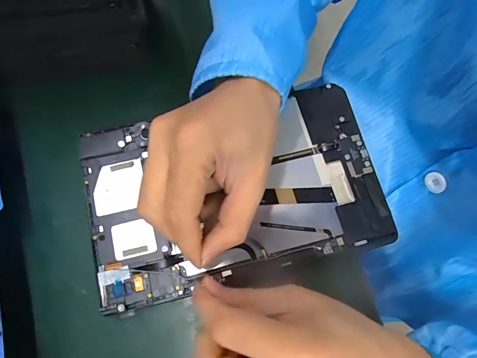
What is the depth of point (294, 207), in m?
0.273
